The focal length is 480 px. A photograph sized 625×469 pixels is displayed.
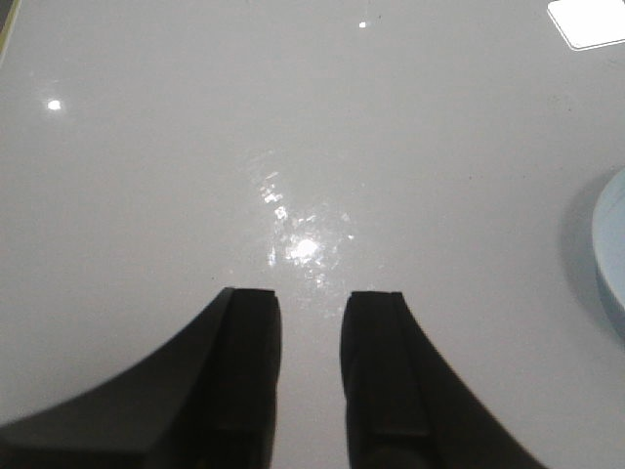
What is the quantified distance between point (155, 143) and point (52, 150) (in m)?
0.113

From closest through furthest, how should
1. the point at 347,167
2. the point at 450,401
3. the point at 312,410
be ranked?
the point at 450,401 → the point at 312,410 → the point at 347,167

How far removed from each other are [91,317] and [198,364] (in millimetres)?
355

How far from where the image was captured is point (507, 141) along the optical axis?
0.423 meters

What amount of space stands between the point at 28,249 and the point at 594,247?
46.4cm

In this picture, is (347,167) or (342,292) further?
(347,167)

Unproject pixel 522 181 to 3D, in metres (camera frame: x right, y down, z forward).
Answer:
(0.174, -0.026, 0.399)

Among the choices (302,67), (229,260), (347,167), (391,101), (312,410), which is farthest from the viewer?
(302,67)

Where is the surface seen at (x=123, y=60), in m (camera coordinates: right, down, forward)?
(-0.223, -0.179, 0.566)

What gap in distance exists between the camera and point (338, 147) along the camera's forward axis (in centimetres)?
44.8

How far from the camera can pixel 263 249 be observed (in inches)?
15.80

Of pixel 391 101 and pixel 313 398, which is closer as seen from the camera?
pixel 313 398

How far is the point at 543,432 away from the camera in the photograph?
0.990 ft

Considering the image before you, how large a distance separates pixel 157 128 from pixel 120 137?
0.040 metres

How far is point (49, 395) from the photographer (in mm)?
362

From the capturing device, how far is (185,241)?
41.7 centimetres

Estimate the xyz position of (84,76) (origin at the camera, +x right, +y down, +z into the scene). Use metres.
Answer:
(-0.265, -0.158, 0.560)

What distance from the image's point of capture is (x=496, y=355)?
0.330 m

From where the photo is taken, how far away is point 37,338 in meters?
0.389

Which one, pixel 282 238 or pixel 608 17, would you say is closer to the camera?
pixel 282 238

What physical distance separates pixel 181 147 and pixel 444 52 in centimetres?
28.4

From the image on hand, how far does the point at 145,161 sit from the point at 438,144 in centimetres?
28.3

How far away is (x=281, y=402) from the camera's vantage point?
335 mm
